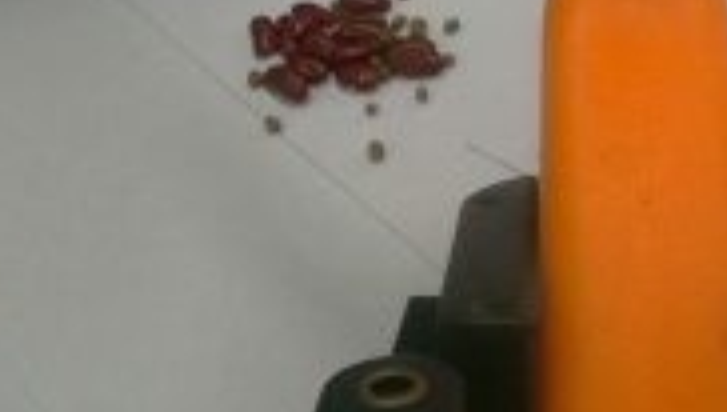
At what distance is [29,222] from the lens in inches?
10.43

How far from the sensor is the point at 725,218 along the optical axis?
0.084m

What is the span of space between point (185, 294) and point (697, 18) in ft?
0.557

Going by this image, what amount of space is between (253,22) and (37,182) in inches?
3.12

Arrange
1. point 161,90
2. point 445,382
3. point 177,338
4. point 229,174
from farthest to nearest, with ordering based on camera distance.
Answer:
point 161,90, point 229,174, point 177,338, point 445,382

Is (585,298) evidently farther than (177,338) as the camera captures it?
No

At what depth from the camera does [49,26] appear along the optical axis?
1.027ft

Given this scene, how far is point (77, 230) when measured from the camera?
260 millimetres

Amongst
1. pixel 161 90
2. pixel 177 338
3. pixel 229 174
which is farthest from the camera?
pixel 161 90

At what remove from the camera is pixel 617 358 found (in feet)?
0.260

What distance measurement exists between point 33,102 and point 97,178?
1.65 inches

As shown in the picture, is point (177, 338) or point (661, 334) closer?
point (661, 334)

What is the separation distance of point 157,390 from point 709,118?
169 mm

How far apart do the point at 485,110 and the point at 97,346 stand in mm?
121

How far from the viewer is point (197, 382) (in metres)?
0.225

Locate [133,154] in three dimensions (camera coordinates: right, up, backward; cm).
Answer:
(-6.4, 1.5, -27.2)

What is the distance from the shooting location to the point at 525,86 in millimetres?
257

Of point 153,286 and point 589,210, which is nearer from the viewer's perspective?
point 589,210

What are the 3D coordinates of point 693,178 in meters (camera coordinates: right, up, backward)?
(0.034, 0.003, -0.087)

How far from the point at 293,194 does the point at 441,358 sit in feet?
0.579

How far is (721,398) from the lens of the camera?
7.5cm

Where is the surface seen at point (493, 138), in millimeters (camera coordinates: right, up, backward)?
(38, 20, -249)

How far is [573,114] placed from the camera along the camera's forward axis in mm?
95
